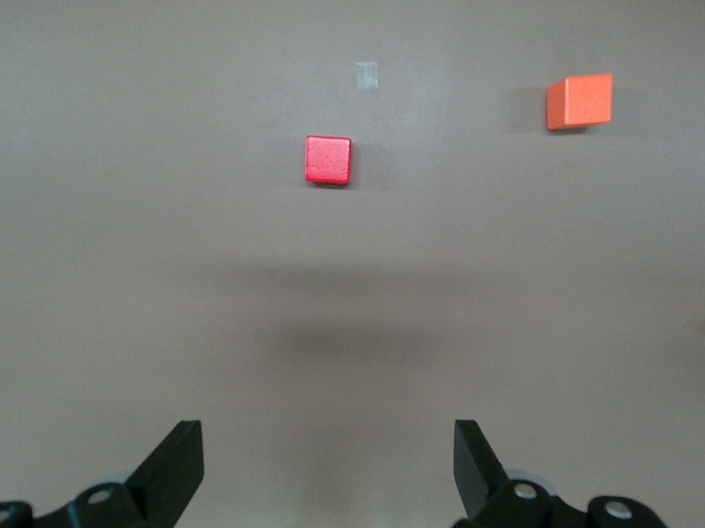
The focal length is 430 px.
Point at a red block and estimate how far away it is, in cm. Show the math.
Position in the image: (328, 160)
Opposite edges: (304, 159), (351, 162)
Size in pixels = sqrt((351 - 304)**2 + (162 - 159)**2) = 47 px
Real size ~ 5.2 cm
Distance from the camera = focal length * real size / size in pixels = 430 * 5.2 / 47 = 47.6 cm
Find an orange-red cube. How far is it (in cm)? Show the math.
Position in the image: (579, 101)
Opposite edges: (576, 76), (582, 127)
Size in pixels = sqrt((582 - 576)**2 + (127 - 76)**2) = 51 px
Real size ~ 5.3 cm
Distance from the camera = focal length * real size / size in pixels = 430 * 5.3 / 51 = 44.7 cm
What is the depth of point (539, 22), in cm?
48.2
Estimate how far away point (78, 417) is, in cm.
59.3
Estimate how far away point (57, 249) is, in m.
0.544
